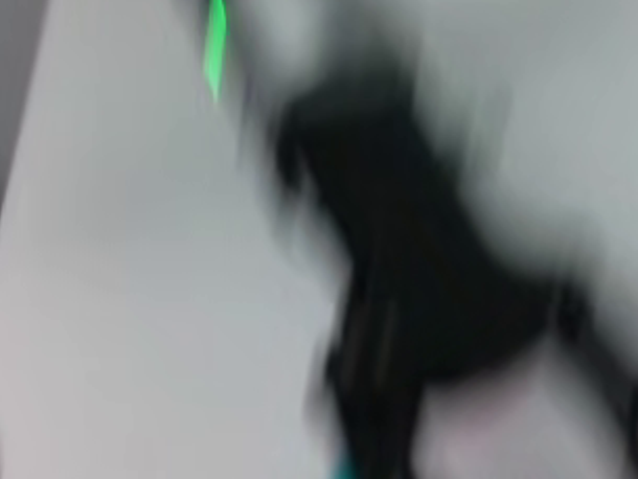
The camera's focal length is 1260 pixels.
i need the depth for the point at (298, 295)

50.2cm

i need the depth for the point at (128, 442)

47.9cm

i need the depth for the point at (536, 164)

51.8cm

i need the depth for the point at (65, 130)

56.6cm

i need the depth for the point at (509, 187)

51.5cm

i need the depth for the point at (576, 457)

44.6cm

